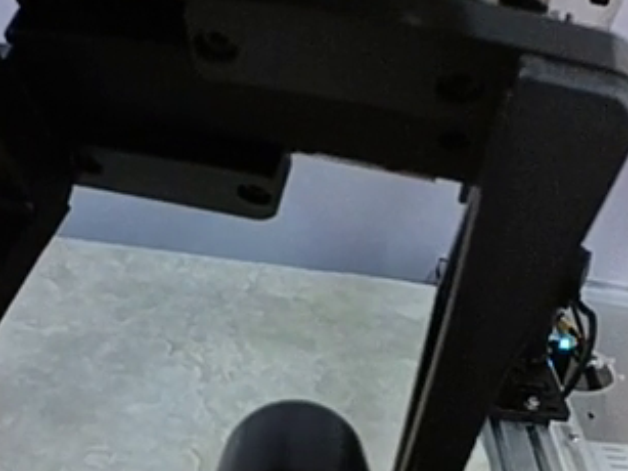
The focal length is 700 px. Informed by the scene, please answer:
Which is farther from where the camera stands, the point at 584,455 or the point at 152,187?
the point at 584,455

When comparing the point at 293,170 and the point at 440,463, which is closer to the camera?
the point at 440,463

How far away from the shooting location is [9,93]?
0.122m

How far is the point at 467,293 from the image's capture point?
0.291ft

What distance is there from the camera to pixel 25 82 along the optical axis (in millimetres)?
132

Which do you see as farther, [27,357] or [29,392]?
[27,357]

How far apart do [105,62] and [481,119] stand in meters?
0.073

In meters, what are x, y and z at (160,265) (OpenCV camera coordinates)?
(-0.162, 0.031, 0.722)

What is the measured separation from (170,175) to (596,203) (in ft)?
0.298

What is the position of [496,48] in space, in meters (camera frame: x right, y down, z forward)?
(0.026, -0.027, 0.095)

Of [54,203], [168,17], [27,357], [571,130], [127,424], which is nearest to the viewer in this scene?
[571,130]

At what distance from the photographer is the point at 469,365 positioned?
88mm

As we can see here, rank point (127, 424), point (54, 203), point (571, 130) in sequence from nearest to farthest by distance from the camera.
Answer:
point (571, 130) < point (54, 203) < point (127, 424)

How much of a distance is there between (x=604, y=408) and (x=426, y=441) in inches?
21.23

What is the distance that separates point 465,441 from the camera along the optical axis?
89 millimetres

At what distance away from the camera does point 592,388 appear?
58.3cm

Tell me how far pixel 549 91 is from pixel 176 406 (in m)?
0.450

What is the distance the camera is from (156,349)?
1.855 feet

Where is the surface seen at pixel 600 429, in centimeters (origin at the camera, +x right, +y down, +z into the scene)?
(23.8, 15.5, 52.7)

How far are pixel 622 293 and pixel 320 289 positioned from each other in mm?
386

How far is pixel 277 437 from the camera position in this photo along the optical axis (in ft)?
0.289

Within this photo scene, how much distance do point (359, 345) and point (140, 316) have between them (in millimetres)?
199

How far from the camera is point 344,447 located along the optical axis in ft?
0.287
